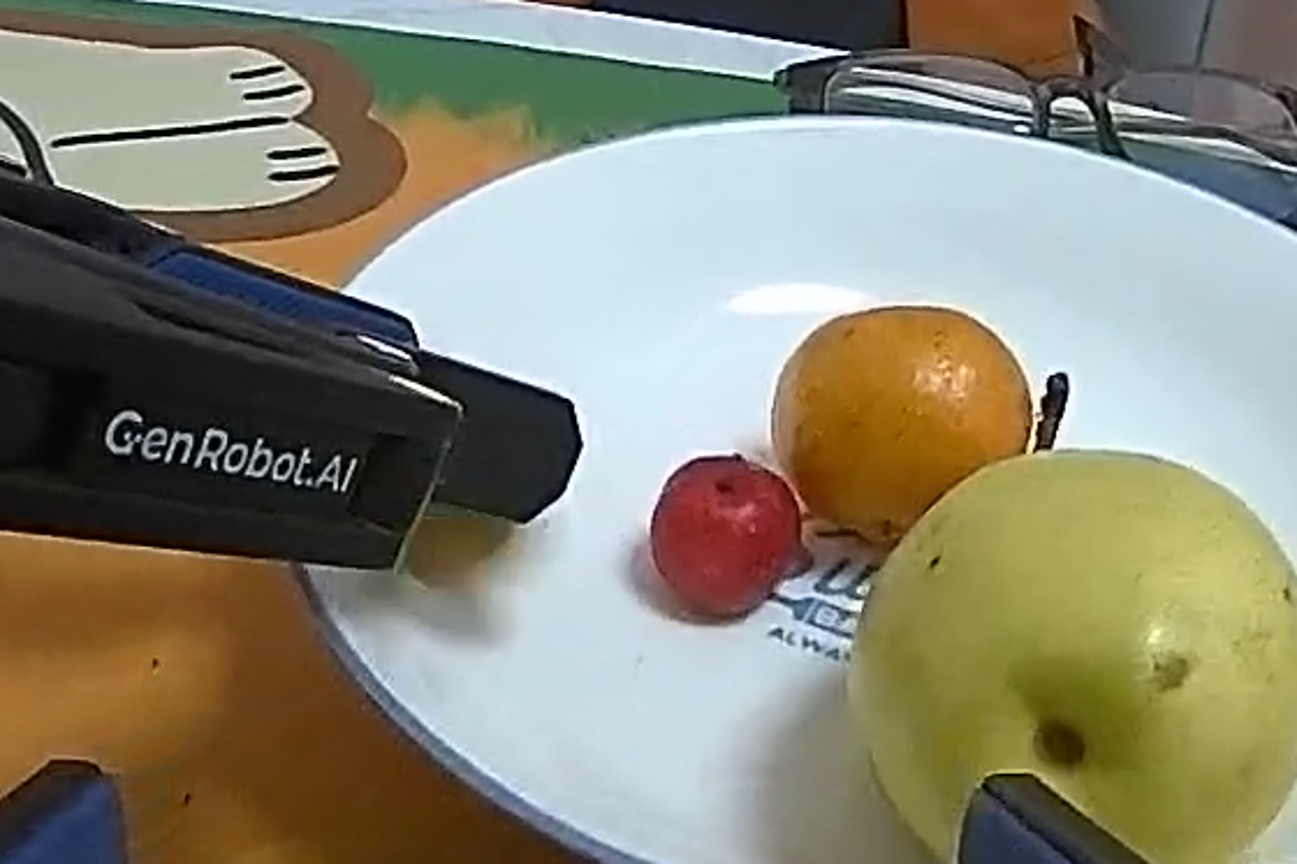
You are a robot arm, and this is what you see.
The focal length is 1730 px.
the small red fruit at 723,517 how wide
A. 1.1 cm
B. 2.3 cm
B
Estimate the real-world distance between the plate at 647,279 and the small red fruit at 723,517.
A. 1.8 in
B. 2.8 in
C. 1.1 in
B
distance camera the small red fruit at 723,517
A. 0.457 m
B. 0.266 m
B
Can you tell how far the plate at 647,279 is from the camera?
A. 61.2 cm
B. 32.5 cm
B
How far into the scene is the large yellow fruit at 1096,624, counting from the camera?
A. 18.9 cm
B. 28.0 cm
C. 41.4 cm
A
